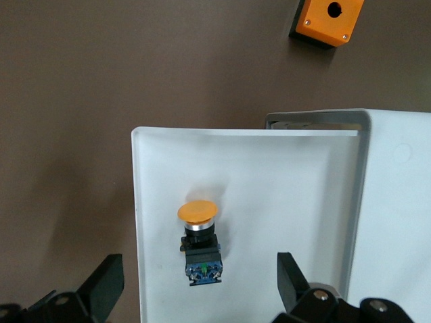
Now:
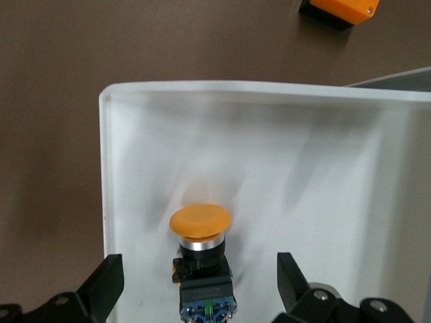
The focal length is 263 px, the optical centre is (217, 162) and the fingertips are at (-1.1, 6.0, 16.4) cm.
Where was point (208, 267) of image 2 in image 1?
[202, 241]
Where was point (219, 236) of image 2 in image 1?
[210, 220]
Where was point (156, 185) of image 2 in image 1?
[169, 188]
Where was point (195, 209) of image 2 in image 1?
[194, 203]
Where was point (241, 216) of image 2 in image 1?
[228, 208]
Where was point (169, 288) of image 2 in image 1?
[179, 257]
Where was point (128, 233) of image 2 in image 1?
[152, 219]
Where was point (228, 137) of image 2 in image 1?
[217, 156]
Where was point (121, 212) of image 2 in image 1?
[147, 206]
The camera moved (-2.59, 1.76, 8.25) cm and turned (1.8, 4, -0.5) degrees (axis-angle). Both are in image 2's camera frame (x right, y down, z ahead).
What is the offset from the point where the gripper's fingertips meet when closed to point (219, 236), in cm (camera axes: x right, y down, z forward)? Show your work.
Same point in image 1: (210, 220)
Lens distortion: small
Corrected for the turn = (210, 220) rotated by (-1.8, -4, 0.5) degrees = (191, 229)
Disparity in x = 191 - 219 = -28 px
Pixels from centre = 191 - 217 = -26 px
Depth = (focal length * move right - pixels from centre * move ahead) / disparity = (263 * (-2.59) - (-26) * 8.25) / (-28) = (-681.17 - (-214.5)) / (-28) = -466.67 / (-28) = 16.7 cm
Right of the camera = (x - centre x) * depth / focal length = (219 - 217) * 16.7 / 263 = 0.1 cm
Down from the camera = (y - centre y) * depth / focal length = (236 - 162) * 16.7 / 263 = 4.7 cm
From the fingertips = (right, down, depth) - fingertips = (0.1, 4.7, 16.7) - (-1.1, 6.0, 16.4) = (1.2, -1.3, 0.3) cm
Would the fingertips close on that exact spot? maybe
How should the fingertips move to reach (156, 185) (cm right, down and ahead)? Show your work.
Same point in image 1: (169, 188)
Lens distortion: small, but the parallax is too slight for a reliable depth
Depth: about 17.3 cm
Right of the camera = (x - centre x) * depth / focal length = (156 - 217) * 17.3 / 263 = -4.0 cm
Down from the camera = (y - centre y) * depth / focal length = (185 - 162) * 17.3 / 263 = 1.5 cm
From the fingertips = (right, down, depth) - fingertips = (-4.0, 1.5, 17.3) - (-1.1, 6.0, 16.4) = (-2.9, -4.5, 0.9) cm
Would the fingertips close on that exact spot? no
